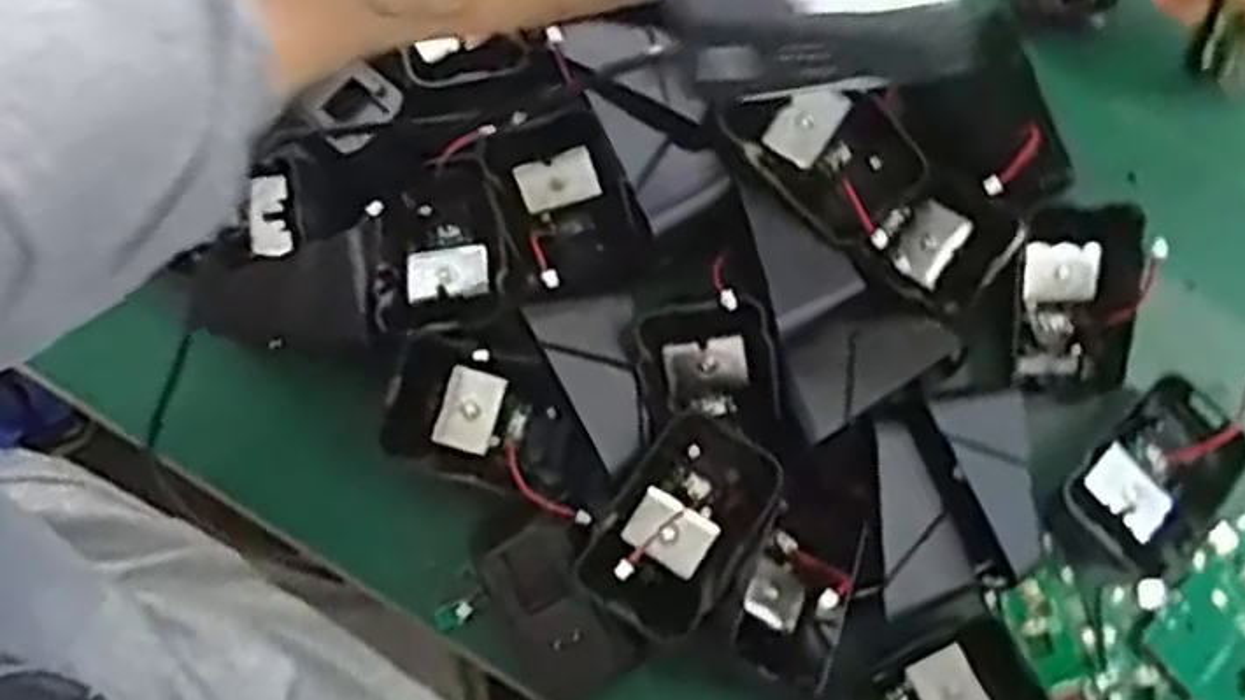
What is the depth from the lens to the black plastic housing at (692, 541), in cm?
36.5
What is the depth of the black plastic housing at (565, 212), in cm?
39.3
